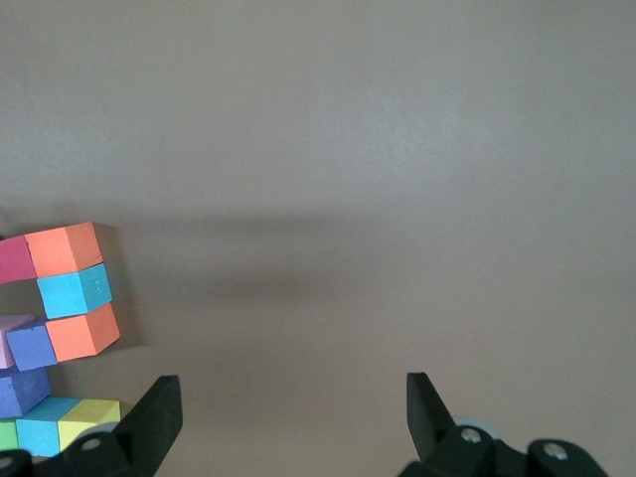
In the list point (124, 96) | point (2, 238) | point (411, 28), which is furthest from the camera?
point (2, 238)

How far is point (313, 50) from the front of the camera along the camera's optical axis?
0.510 meters

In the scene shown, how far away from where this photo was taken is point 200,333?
58.5 cm

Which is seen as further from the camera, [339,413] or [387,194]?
[339,413]

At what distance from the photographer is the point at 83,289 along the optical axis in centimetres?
52.2

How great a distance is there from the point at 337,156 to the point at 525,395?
454 millimetres

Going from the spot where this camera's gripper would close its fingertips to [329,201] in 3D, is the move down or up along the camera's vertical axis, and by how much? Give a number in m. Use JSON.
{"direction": "up", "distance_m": 0.114}

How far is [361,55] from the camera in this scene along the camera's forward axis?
0.508 metres

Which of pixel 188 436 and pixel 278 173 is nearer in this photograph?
pixel 278 173

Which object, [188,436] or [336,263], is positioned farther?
[188,436]

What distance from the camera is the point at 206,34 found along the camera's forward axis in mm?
513

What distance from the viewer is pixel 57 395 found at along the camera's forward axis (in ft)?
2.016

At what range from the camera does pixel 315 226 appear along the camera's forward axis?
549 millimetres

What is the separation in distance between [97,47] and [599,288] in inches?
30.70

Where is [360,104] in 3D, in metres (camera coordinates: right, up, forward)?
(0.054, 0.183, 0.519)

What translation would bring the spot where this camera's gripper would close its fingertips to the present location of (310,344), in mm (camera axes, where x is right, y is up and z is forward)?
(-4, -97, 415)

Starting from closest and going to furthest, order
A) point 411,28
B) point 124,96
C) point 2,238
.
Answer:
point 411,28 < point 124,96 < point 2,238

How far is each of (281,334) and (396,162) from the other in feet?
0.987

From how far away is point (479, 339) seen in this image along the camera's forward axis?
56.5 cm

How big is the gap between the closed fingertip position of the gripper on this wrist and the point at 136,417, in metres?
0.065

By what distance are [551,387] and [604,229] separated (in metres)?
0.245

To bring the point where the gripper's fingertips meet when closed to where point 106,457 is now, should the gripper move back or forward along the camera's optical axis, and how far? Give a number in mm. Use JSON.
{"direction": "back", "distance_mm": 66}

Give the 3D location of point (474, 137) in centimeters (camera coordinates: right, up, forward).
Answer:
(20.9, 13.9, 51.8)

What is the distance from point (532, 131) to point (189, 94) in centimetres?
46.9

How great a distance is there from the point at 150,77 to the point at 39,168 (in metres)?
0.215

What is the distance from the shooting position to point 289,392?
594 mm

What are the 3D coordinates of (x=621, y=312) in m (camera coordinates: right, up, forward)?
(0.433, -0.104, 0.547)
